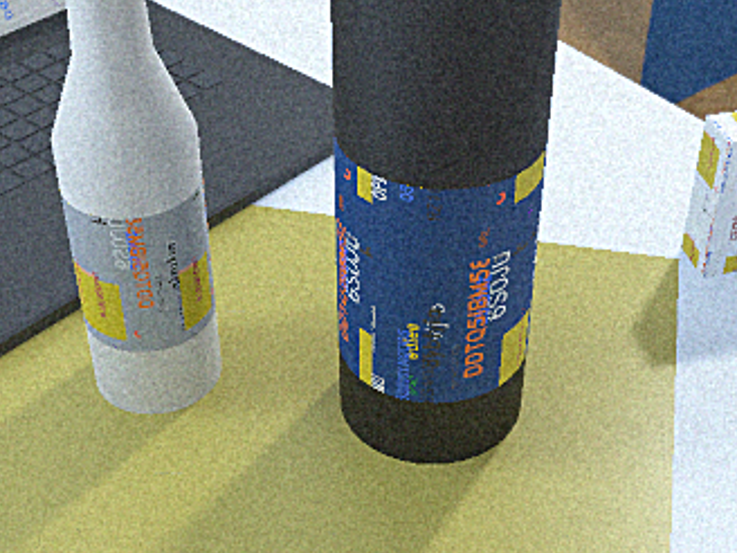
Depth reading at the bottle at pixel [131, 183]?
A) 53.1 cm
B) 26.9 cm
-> A
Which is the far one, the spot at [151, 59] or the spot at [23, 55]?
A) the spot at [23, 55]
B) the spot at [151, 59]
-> A
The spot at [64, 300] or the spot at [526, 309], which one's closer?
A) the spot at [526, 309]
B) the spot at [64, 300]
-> A
